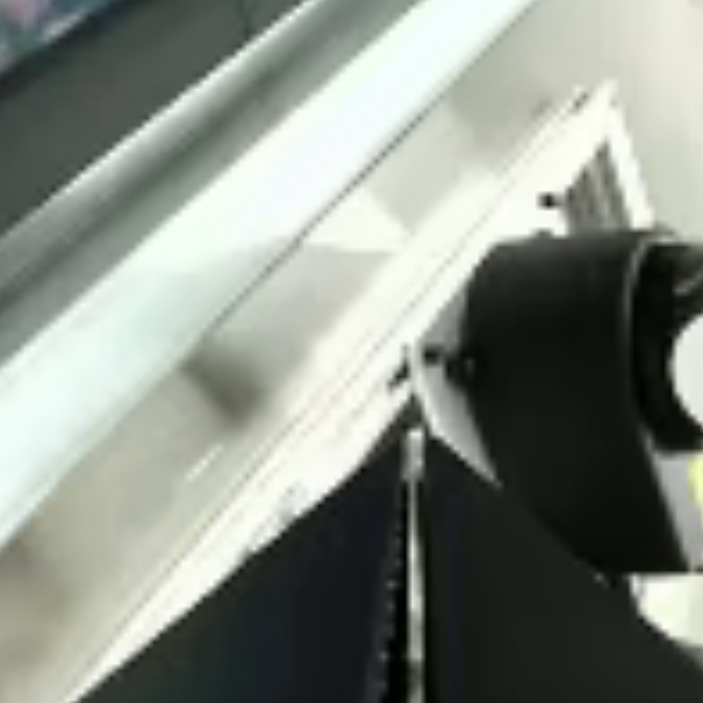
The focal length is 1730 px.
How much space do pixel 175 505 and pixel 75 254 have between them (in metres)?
0.089

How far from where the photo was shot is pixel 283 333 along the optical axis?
0.630 m

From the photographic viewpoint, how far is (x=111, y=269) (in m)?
0.566

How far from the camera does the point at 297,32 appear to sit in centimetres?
65.9

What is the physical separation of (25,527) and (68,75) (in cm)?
14.5

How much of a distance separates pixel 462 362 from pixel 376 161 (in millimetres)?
88

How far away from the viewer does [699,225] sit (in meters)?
0.976

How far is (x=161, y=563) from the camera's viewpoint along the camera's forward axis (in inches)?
22.08

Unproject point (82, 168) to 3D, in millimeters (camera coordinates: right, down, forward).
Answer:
(-87, -59, 557)

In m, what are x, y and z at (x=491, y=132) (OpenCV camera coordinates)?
(0.063, -0.099, 0.775)

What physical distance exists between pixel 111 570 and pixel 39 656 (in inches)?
1.48

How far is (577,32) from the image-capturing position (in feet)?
2.815

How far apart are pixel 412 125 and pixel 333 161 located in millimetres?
64

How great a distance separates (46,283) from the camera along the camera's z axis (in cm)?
54.0

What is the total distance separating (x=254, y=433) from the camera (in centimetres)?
61.3

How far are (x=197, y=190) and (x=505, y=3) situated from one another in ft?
0.799

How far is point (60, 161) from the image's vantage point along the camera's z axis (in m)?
0.549

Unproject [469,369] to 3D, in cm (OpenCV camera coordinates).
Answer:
(4.7, 0.7, 68.3)
